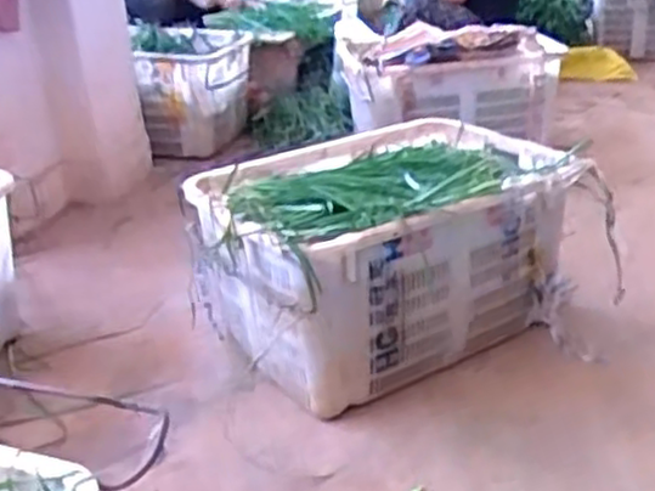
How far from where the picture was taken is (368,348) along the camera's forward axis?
1302 millimetres

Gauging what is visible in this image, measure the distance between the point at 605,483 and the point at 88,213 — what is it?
4.793 feet

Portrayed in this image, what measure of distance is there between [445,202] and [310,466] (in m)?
0.47

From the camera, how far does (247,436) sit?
1.37m

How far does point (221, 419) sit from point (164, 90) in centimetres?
129.7

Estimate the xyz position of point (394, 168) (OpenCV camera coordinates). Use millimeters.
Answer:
(125, -144, 1560)

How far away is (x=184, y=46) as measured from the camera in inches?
100.12

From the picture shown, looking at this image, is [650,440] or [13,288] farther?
[13,288]

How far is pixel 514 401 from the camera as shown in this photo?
1387 millimetres

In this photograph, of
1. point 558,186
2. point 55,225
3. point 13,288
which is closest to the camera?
point 558,186

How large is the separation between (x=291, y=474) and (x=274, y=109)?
155.3 cm

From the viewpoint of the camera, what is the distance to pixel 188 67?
2323mm

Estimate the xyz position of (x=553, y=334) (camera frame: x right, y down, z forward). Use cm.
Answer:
(40.2, 15.9, 147.0)

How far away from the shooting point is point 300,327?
1.30m

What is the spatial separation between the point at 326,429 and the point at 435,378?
0.723 feet

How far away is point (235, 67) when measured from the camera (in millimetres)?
2377

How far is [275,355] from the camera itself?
54.58 inches

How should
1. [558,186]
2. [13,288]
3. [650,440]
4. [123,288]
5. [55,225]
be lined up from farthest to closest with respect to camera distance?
1. [55,225]
2. [123,288]
3. [13,288]
4. [558,186]
5. [650,440]

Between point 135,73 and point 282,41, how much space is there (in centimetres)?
44.5

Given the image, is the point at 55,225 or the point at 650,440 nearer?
the point at 650,440

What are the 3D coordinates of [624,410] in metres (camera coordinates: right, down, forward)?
(0.485, 0.270, 1.345)

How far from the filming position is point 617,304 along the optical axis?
1.60m
